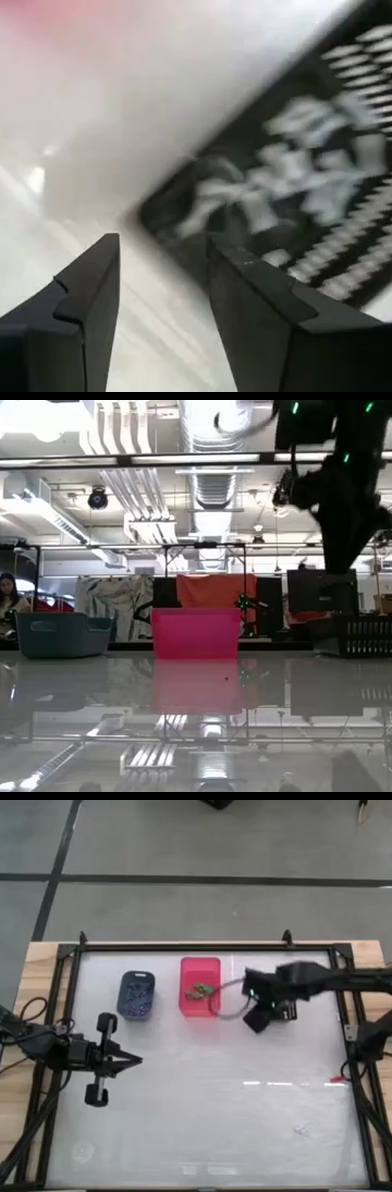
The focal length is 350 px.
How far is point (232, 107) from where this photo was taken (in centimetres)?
21.4

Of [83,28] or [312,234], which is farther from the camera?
[312,234]

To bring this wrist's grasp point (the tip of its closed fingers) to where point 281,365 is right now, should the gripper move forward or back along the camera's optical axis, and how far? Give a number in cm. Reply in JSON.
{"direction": "back", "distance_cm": 4.1}

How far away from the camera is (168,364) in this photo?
226 millimetres

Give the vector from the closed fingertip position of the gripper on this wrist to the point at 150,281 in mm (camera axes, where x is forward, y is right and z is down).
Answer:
(108, -21, 34)

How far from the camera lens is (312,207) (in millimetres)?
224

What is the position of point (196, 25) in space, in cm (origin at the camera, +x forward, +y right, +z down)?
(20.3, 0.0, -9.7)

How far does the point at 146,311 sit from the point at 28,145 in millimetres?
123

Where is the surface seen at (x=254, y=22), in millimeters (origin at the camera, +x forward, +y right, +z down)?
(210, 32, -99)

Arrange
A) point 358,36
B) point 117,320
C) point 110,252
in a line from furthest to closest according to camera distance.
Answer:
point 117,320
point 358,36
point 110,252

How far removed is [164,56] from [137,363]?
0.617 ft

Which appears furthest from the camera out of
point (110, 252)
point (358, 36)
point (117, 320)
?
point (117, 320)

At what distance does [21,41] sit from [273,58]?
0.143 metres

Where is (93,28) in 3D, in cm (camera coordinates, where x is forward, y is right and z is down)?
(19.1, -5.7, -9.3)

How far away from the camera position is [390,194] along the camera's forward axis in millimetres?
222

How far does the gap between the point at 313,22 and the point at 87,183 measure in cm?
16.1

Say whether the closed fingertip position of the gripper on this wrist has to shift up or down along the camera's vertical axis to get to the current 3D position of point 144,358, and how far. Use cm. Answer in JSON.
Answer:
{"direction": "down", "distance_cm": 8.5}

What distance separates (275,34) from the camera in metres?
0.214

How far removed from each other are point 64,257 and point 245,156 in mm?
123

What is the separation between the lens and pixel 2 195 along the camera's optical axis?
192 millimetres

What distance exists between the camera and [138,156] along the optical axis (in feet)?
0.675

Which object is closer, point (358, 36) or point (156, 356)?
point (358, 36)

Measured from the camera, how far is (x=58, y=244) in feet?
0.663

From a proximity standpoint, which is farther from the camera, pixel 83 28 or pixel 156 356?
pixel 156 356

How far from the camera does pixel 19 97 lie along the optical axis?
0.187m

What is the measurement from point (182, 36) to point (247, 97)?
0.169 ft

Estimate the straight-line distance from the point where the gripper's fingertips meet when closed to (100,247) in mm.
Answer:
25
